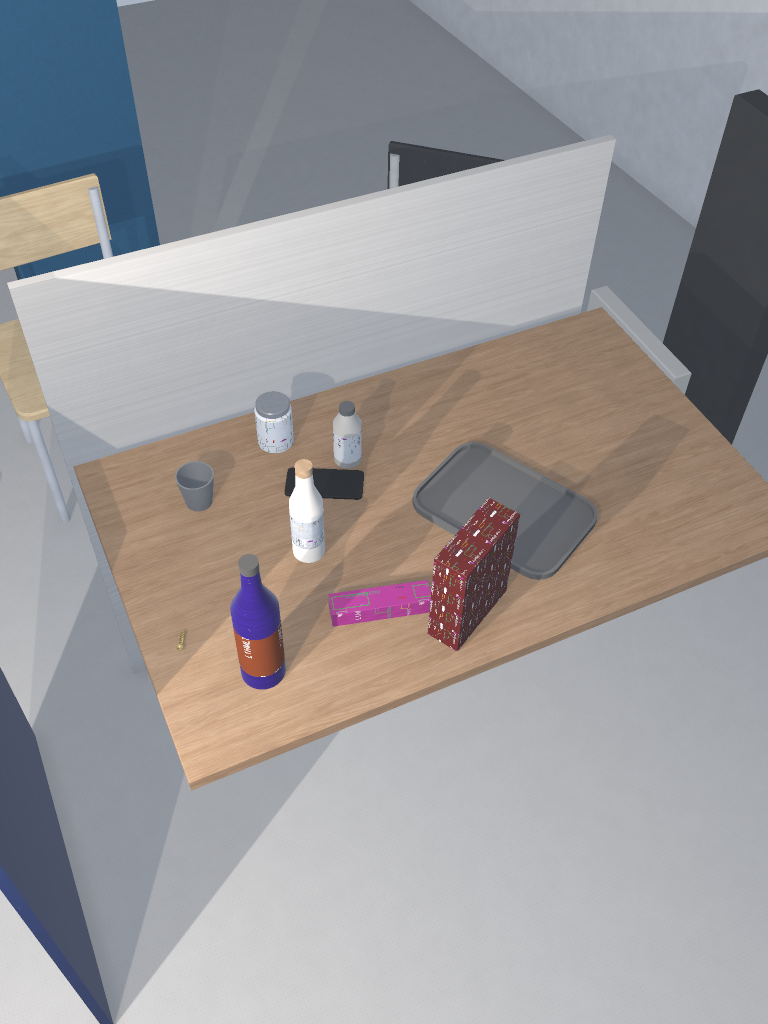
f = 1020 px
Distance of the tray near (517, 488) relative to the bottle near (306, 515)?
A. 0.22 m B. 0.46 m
B
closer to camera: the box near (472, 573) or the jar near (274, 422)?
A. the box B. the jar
A
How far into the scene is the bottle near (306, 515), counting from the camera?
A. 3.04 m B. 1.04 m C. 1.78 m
C
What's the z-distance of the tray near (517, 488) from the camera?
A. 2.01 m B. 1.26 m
A
